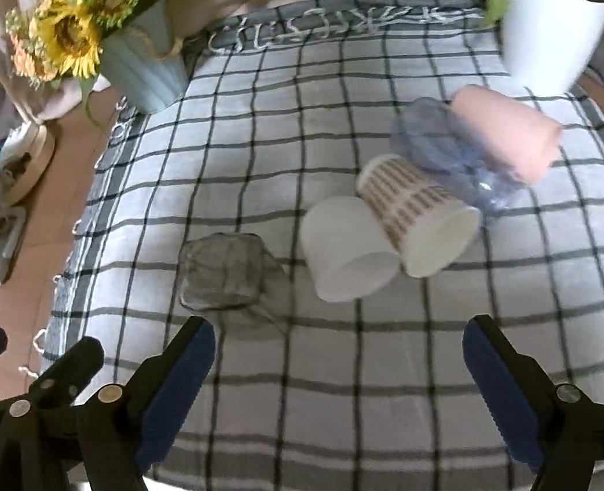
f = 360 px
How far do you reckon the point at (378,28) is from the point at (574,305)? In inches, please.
They're about 17.8 in apart.
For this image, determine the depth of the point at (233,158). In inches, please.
15.6 in or so.
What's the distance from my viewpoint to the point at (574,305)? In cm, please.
It's about 23.6 cm away.
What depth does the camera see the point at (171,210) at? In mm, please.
Roughly 379 mm.
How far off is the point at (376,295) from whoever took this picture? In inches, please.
Depth: 11.3 in.
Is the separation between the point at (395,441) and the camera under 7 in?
nope
